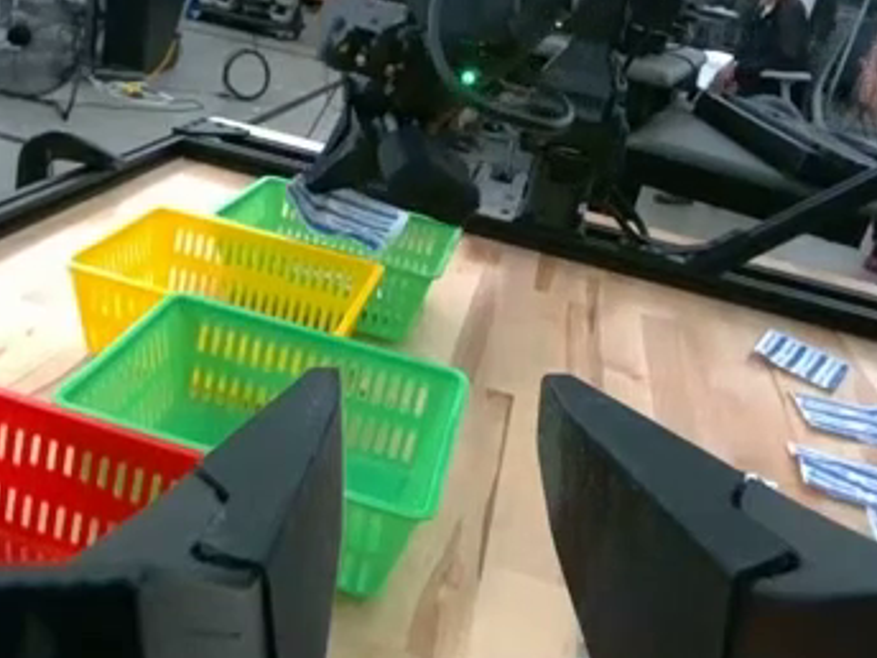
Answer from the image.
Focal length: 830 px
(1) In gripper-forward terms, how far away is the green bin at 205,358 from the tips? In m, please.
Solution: Approximately 0.289 m.
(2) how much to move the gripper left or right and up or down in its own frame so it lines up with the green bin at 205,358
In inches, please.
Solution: It's 3.9 in left and 5.4 in down.
